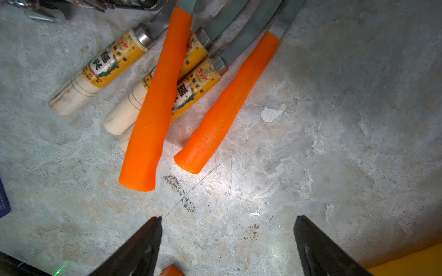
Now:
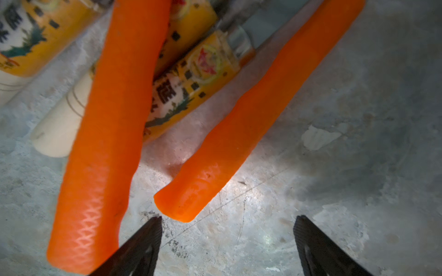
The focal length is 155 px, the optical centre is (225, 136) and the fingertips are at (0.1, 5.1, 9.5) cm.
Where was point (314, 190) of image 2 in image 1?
[273, 149]
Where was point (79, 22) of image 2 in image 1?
[136, 57]
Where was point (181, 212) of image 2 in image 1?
[191, 165]
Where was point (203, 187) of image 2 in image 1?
[203, 146]
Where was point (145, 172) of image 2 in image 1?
[166, 146]
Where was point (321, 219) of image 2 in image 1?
[281, 170]
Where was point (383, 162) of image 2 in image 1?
[310, 126]
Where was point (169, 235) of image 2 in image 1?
[182, 193]
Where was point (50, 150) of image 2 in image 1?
[113, 129]
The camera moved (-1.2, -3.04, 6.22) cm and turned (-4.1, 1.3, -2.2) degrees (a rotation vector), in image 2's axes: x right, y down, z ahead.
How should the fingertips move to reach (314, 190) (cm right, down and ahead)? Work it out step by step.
Same point in image 1: (273, 149)
Lens distortion: small
With the camera's turn undone = (273, 149) rotated by (4.1, -1.3, 2.2) degrees = (269, 140)
Shift in y = 140 - 190 = -50 px
Pixels from centre = 140 - 136 = 4 px
Depth = (focal length × move down - pixels from centre × move ahead) / shift = (155 × (-3.04) - 4 × 6.22) / (-50) = (-471.2 - 24.88) / (-50) = -496.08 / (-50) = 9.9 cm
Right of the camera ≈ 5.7 cm
Down from the camera ≈ 3.2 cm
Offset = (right, down, depth) - fingertips = (5.7, 3.2, 9.9) - (0.1, 5.1, 9.5) = (5.6, -1.9, 0.4) cm
Between the fingers? no
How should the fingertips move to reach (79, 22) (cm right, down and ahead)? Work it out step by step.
Same point in image 1: (136, 57)
Lens distortion: small
With the camera's turn undone = (136, 57) rotated by (4.1, -1.3, 2.2) degrees = (131, 38)
Shift in x = 131 - 79 = 52 px
Pixels from centre = 131 - 225 = -94 px
Depth = (focal length × move right - pixels from centre × move ahead) / shift = (155 × (-1.2) - (-94) × 6.22) / 52 = (-186 - (-584.68)) / 52 = 398.68 / 52 = 7.7 cm
Right of the camera ≈ -7.2 cm
Down from the camera ≈ -5.3 cm
Offset = (right, down, depth) - fingertips = (-7.2, -5.3, 7.7) - (0.1, 5.1, 9.5) = (-7.3, -10.4, -1.8) cm
Between the fingers? no
